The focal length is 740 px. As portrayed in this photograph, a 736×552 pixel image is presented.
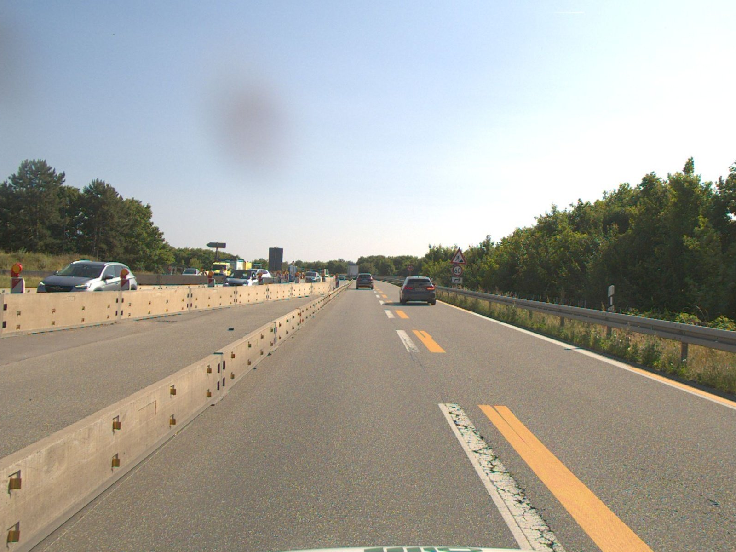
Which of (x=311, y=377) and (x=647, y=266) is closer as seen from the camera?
(x=311, y=377)

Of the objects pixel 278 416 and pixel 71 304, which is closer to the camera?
pixel 278 416

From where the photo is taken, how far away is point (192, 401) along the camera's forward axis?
24.5 ft

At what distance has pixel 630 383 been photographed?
10673 mm

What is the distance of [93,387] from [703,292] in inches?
638

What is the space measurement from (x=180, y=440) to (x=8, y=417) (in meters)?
2.13

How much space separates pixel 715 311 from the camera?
63.7 feet

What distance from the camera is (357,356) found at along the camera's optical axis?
13.7m

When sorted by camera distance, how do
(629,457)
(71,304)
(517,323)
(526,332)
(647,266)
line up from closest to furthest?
1. (629,457)
2. (71,304)
3. (526,332)
4. (517,323)
5. (647,266)

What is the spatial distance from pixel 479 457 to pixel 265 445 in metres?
1.85

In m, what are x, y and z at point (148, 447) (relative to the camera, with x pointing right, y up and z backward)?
(-1.79, -1.33, -6.12)

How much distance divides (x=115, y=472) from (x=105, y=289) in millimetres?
20629

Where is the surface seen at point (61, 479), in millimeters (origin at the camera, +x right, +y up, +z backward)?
(-1801, -1143, -4420)

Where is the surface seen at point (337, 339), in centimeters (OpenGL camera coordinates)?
(-69, -138, -1707)

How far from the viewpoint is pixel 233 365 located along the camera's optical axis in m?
9.71

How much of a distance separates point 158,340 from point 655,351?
33.5 ft

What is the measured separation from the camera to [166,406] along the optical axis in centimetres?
649

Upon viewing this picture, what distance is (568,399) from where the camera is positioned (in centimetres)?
921

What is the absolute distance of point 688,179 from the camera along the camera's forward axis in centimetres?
2451

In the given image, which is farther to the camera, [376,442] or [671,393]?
[671,393]

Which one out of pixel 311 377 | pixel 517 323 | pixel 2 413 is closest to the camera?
pixel 2 413

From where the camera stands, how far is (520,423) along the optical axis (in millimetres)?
7610

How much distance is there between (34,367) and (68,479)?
26.2 ft
